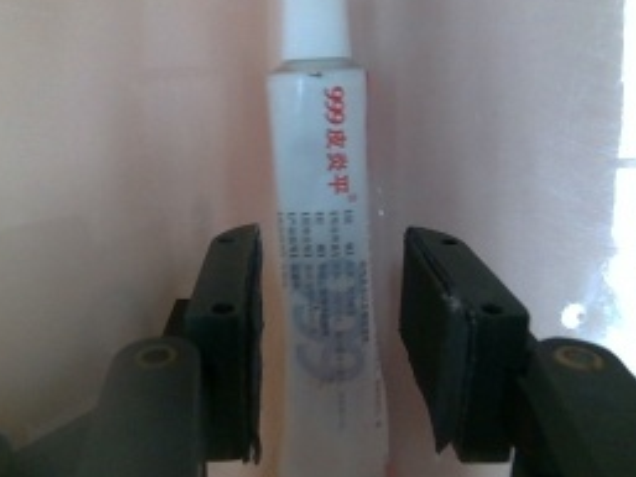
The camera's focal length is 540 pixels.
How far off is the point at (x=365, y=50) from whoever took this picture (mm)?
128 millimetres
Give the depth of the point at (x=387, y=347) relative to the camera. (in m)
0.140 metres
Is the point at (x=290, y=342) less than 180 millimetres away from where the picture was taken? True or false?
true
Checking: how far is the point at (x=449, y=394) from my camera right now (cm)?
7.7 centimetres
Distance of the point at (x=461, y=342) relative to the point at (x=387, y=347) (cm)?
6.7 centimetres
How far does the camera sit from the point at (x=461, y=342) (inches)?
2.9 inches
